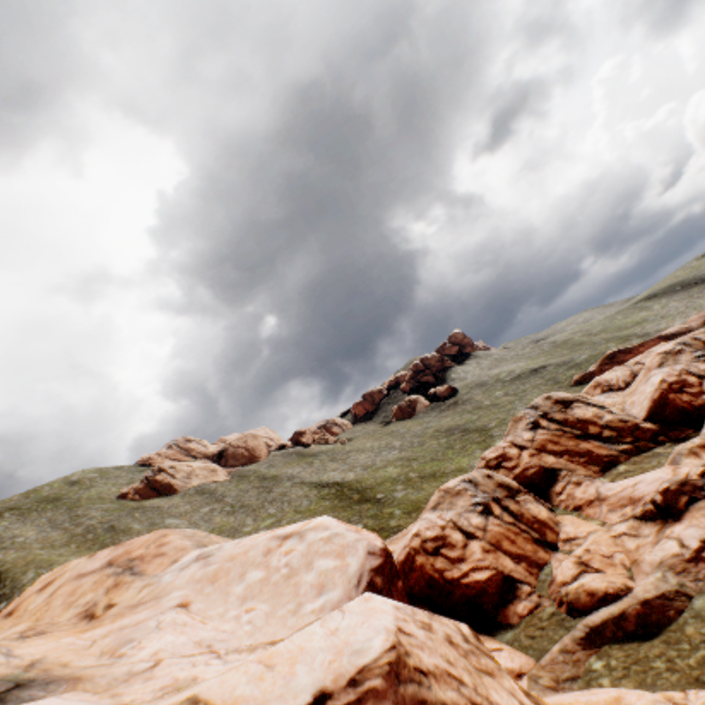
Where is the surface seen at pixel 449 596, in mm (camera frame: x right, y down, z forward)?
(6438, 16347, 34654)

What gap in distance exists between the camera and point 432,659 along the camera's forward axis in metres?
11.0

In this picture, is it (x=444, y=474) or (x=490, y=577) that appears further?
(x=444, y=474)

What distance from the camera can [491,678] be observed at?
12.0 metres

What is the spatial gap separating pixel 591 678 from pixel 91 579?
24.0 meters

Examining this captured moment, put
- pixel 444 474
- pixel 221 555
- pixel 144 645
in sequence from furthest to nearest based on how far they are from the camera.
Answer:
pixel 444 474 → pixel 221 555 → pixel 144 645

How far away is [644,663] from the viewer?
82.3ft

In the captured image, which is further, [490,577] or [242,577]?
[490,577]

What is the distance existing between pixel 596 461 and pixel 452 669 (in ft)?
137

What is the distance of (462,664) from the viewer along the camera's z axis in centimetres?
1173

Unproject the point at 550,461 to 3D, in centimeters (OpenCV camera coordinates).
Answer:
(1801, 1019, 4849)

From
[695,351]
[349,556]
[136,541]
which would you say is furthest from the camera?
[695,351]

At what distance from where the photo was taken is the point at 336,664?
10612 mm

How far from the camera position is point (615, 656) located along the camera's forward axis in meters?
26.3

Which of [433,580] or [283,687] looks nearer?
[283,687]

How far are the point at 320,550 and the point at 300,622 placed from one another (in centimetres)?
293

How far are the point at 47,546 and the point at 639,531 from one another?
72.3 metres

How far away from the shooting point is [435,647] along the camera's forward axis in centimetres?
1170

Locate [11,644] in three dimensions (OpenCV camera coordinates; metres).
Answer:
(-10.67, 9.25, 16.62)

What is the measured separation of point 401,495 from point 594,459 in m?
22.2

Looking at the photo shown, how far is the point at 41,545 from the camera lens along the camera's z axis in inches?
2894

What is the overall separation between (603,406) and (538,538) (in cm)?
2037

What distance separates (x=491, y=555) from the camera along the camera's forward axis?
35.8 metres
